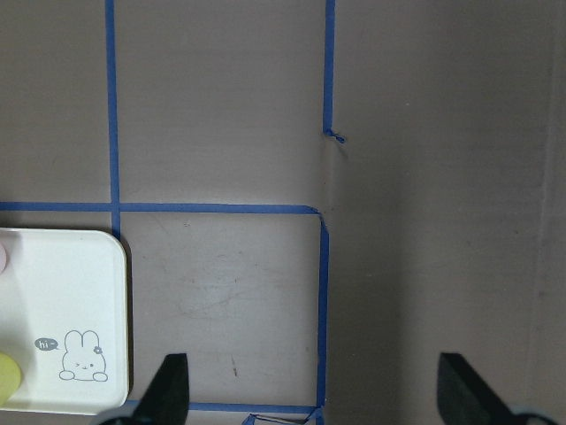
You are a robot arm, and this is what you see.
> What's the distance to the spot at pixel column 497, row 88 from the camera position? I need it in millimeters. Digits only.
443
> Tell me how far into the scene the spot at pixel column 154, row 361 sits, measured from the camera. I need it in millimeters. Digits only.
491
> I'm wondering how far the spot at pixel column 528, row 18 is from the spot at pixel column 497, row 88. I need it in millimeters. Digits only.
79
> i need the depth for the spot at pixel column 489, row 314
I need it in millimeters. Digits only.
469
> In this picture, how far from the camera is the spot at pixel column 528, row 18? I need it in millimeters. Digits only.
434
> how far the spot at pixel column 373, row 181 from the spot at pixel column 154, row 361
I need it in millimeters. Digits only.
334
> How far away does the spot at pixel column 373, row 181 sit from the point where this was shot? I need it in millimeters. Digits only.
458
